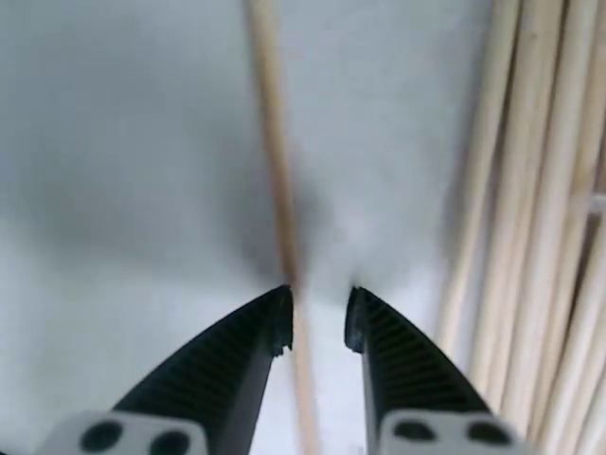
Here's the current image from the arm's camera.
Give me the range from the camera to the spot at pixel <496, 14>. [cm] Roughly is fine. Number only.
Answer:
11
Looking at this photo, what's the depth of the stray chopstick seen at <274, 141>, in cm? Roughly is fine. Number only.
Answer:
12
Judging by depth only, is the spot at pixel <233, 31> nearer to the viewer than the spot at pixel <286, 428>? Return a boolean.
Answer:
true
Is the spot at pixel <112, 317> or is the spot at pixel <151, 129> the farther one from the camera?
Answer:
spot at pixel <112, 317>
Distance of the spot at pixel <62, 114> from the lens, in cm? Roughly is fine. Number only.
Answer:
12
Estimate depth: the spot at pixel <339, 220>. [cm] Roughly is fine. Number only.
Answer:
13
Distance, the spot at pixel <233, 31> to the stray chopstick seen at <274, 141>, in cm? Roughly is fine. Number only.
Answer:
3
